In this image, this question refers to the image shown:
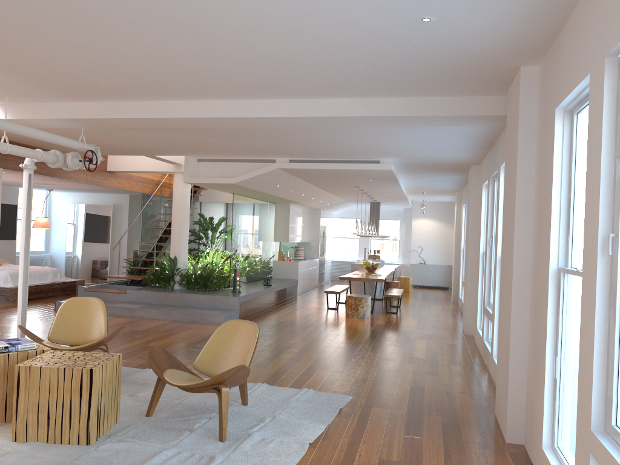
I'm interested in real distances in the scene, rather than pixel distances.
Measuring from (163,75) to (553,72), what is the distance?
3.07 m

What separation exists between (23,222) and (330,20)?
461 centimetres

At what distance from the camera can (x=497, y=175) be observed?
672 centimetres

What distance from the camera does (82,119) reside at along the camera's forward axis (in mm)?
5807

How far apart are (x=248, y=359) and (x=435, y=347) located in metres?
3.98

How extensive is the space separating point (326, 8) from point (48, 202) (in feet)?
43.6

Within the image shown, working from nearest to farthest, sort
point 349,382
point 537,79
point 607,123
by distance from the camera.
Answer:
point 607,123, point 537,79, point 349,382

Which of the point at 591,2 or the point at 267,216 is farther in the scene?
the point at 267,216

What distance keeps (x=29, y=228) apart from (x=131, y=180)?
5.15 m

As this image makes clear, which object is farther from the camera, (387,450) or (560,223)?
(387,450)

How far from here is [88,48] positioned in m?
4.01

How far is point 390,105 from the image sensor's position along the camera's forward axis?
503 cm

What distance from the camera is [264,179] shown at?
29.9ft

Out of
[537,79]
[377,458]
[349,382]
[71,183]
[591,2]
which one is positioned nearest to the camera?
[591,2]

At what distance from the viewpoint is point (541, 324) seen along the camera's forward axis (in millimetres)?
3520

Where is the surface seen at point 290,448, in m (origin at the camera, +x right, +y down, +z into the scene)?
(-0.14, 1.49, 3.68)

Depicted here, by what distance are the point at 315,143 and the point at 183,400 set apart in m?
3.85

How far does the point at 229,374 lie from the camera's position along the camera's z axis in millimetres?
3803

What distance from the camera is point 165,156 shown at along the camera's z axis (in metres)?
9.40

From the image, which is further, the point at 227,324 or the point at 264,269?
the point at 264,269

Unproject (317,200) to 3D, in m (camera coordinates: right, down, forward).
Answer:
(0.19, -0.82, 13.56)

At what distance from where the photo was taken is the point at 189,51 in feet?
13.1

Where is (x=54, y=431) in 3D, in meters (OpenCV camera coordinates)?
(-1.71, 1.33, 3.60)
